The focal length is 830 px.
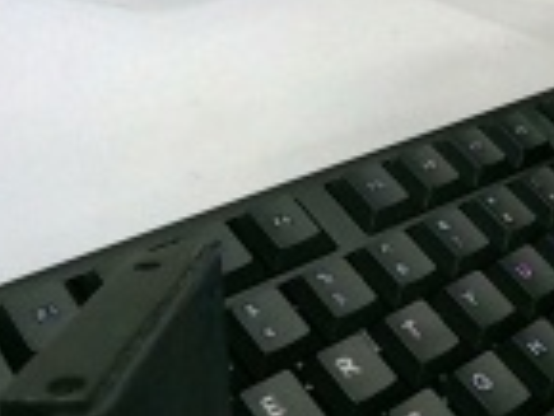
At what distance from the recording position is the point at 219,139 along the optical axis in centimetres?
25.2

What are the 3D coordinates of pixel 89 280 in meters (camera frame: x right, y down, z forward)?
(-0.038, 0.015, 0.182)

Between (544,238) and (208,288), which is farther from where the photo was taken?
(544,238)

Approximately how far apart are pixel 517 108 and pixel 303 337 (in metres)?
0.118

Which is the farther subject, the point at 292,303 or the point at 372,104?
the point at 372,104

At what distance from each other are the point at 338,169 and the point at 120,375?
0.150m

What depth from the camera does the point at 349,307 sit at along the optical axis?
0.183 m

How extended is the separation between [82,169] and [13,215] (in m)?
0.023

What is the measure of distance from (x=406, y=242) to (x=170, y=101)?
0.317 feet

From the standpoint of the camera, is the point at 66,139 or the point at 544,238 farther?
the point at 66,139

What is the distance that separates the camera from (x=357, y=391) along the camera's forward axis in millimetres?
169

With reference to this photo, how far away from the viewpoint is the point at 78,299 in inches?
7.19

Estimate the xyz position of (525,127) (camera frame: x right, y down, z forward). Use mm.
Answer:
(74, -24, 241)

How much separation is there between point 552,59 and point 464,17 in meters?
0.039

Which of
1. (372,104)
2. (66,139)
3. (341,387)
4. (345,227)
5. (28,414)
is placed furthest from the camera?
(372,104)

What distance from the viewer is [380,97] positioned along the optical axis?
27.9 cm

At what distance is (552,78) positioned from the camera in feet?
1.003

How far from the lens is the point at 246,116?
0.859ft

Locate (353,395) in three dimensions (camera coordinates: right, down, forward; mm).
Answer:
(16, 38, 169)

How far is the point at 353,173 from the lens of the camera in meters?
0.214

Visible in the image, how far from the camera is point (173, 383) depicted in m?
0.086

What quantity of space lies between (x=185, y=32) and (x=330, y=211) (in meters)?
0.109

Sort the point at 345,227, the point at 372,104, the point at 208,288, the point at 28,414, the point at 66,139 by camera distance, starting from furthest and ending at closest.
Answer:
the point at 372,104 → the point at 66,139 → the point at 345,227 → the point at 208,288 → the point at 28,414
